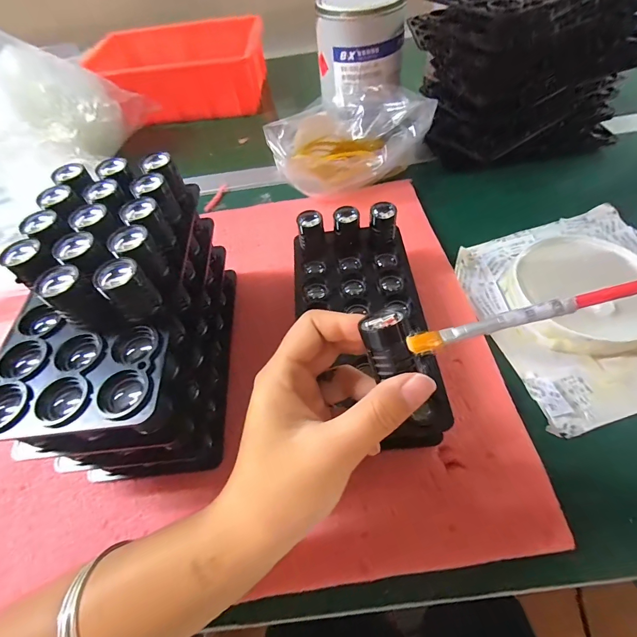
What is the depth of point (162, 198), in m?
0.22
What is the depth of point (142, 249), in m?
0.20
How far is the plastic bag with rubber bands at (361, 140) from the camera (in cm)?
40.6
